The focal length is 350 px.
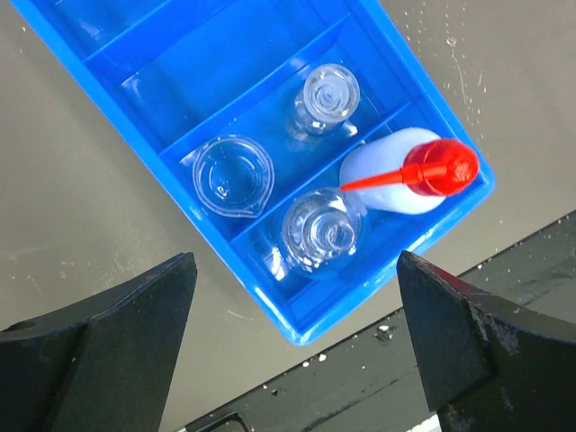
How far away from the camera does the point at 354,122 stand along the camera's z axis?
0.331m

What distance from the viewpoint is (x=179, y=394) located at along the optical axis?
0.327 m

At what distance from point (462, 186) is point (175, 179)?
0.583 feet

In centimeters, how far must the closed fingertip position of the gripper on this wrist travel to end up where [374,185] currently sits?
7.8

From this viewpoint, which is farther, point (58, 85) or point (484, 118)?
point (484, 118)

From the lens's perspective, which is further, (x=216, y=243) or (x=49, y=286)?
(x=49, y=286)

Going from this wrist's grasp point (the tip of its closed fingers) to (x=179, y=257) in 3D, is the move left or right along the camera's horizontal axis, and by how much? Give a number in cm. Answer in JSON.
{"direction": "left", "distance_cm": 4.4}

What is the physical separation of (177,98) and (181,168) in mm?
67

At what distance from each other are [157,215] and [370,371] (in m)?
0.254

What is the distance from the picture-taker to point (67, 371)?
6.8 centimetres

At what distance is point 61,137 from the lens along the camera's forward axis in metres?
0.302

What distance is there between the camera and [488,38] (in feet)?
1.146

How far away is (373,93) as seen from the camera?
312mm

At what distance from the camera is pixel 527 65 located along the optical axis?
356 millimetres

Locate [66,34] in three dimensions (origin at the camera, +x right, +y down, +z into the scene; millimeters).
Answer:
(-171, -137, 262)

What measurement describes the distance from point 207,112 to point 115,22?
107 millimetres

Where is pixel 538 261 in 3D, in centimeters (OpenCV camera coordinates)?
(26.0, 4.7, 36.8)

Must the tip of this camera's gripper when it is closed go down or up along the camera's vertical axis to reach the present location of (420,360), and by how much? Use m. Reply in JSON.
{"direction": "down", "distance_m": 0.031}

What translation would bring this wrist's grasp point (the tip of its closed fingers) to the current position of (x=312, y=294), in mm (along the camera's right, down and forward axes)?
(16, 48, 152)

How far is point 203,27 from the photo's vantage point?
309 millimetres

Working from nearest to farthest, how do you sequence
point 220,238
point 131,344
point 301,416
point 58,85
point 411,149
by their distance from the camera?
point 131,344 → point 411,149 → point 220,238 → point 58,85 → point 301,416

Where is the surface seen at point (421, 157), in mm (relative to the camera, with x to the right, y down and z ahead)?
(74, -34, 200)

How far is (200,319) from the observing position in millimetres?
326

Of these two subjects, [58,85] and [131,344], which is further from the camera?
[58,85]

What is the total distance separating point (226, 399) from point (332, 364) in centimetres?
10.7

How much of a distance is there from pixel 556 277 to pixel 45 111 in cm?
52.3

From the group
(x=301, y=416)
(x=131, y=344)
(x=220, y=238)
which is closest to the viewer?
(x=131, y=344)
